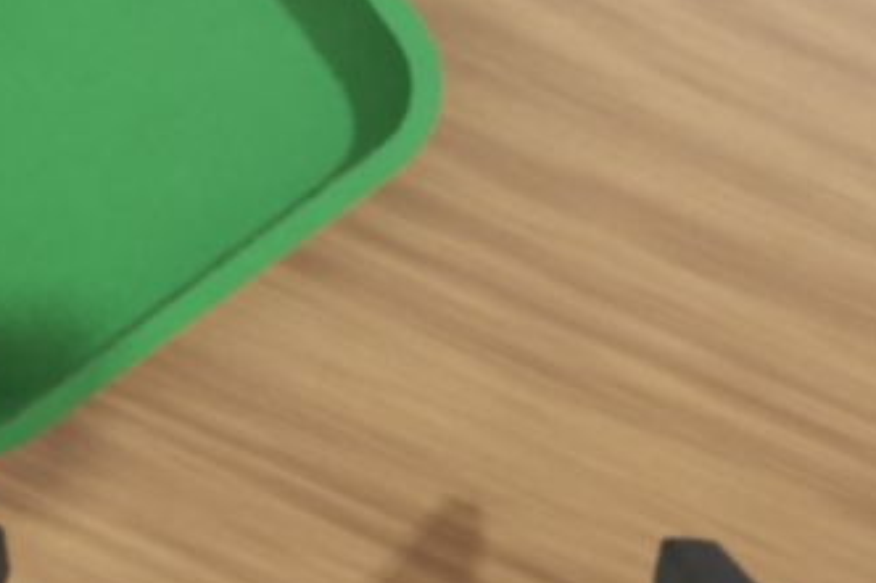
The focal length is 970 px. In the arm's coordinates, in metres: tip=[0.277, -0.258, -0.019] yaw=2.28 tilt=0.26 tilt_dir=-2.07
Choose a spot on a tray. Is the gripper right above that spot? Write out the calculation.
Tray: pixel (22, 72)
Where the gripper would land: (362, 410)
Error right in the picture: about -0.054 m
Error up in the picture: about 0.053 m
Picture right, in the arm's axes = (cos(yaw), sin(yaw)) = (cos(2.28), sin(2.28)) = (-0.651, 0.759)
Picture up, in the arm's axes = (-sin(yaw), cos(yaw)) = (-0.759, -0.651)
Move = error right * picture right + error up * picture up = -0.054 * (-0.651, 0.759) + 0.053 * (-0.759, -0.651) = (-0.005, -0.075) m
Goal = tip + move = (0.277, -0.258) + (-0.005, -0.075) = (0.272, -0.333) m
Distance to move = sqrt((-0.005)^2 + (-0.075)^2) = 0.075 m
Lined up (within 0.02 m)? 0.075 >= 0.02, so no
